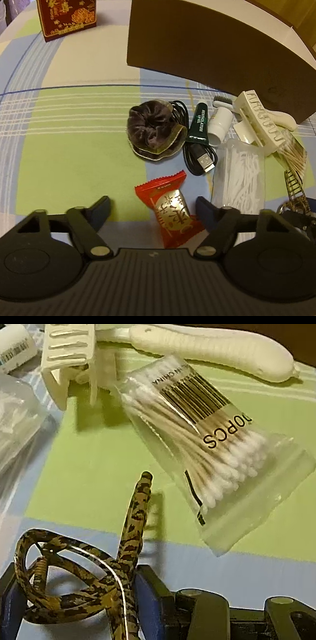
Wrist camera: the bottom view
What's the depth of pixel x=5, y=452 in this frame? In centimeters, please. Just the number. 20.3
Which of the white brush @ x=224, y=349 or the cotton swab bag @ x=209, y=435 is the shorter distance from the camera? cotton swab bag
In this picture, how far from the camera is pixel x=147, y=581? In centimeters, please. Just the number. 12.0
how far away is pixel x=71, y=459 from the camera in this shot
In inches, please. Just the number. 8.6
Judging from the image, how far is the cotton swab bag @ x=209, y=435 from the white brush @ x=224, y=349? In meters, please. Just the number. 0.078
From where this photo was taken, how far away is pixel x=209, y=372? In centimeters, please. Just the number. 24.5
